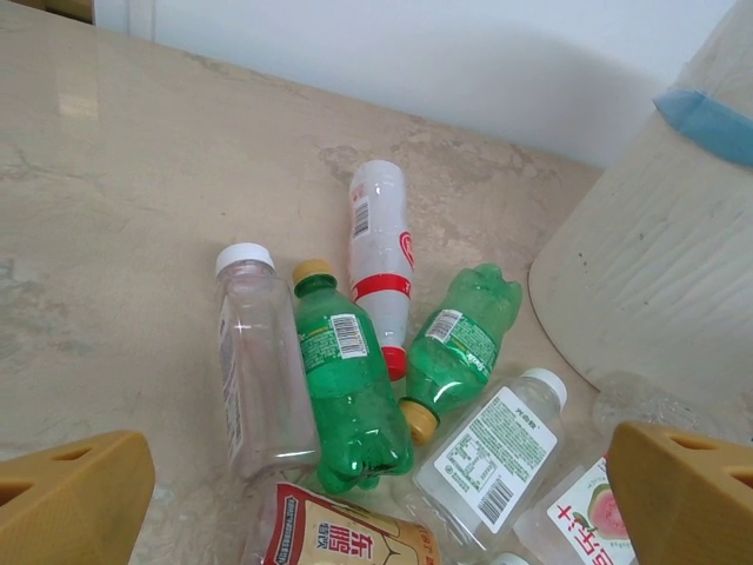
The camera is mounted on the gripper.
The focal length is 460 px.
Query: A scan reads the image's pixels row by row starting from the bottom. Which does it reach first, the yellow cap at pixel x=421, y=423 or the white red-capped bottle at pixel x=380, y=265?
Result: the yellow cap
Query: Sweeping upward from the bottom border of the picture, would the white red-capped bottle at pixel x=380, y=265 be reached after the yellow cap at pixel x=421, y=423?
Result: yes
